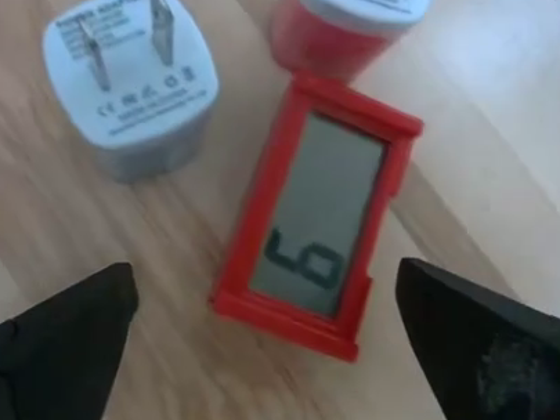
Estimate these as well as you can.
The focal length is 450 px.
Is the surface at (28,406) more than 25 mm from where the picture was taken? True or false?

true

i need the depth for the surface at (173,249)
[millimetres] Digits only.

112

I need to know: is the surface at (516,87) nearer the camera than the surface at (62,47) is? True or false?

false

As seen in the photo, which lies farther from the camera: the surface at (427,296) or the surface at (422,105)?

surface at (422,105)

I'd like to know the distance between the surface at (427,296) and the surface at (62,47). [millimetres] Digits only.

87

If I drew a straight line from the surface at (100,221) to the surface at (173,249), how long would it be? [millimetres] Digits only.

20

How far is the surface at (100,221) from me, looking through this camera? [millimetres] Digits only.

108

